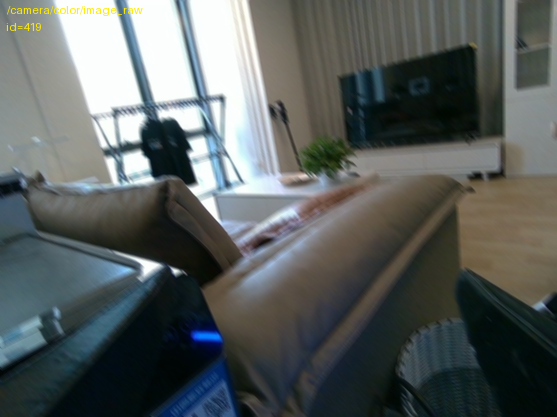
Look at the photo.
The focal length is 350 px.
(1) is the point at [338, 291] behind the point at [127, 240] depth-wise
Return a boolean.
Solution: false
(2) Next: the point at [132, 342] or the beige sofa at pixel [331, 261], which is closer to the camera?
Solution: the point at [132, 342]
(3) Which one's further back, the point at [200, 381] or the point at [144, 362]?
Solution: the point at [200, 381]
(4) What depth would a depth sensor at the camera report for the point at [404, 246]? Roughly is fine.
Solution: 32 inches
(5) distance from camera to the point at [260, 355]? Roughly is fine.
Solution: 18 inches
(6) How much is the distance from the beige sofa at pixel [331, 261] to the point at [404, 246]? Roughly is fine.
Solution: 10 inches
